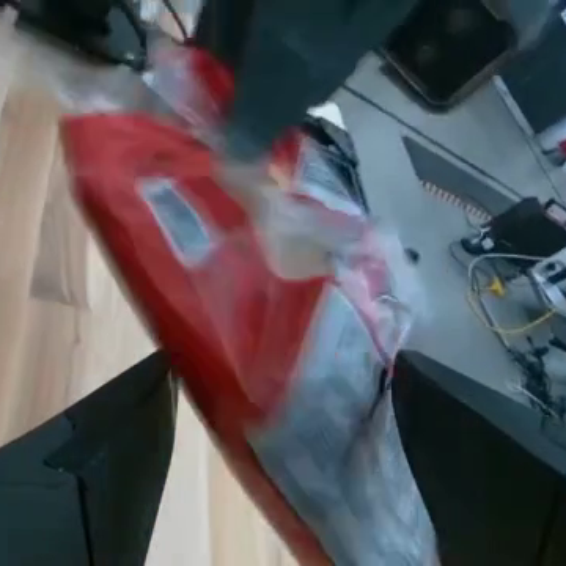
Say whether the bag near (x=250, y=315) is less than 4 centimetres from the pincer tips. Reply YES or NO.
YES
